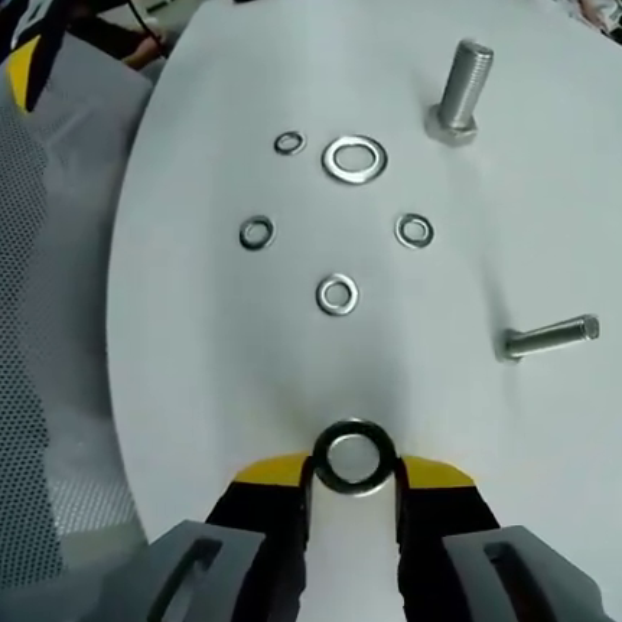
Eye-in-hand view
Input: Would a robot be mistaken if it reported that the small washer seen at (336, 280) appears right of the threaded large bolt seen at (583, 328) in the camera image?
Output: yes
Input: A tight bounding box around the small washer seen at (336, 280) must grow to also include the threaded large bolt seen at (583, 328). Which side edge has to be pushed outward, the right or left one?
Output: right
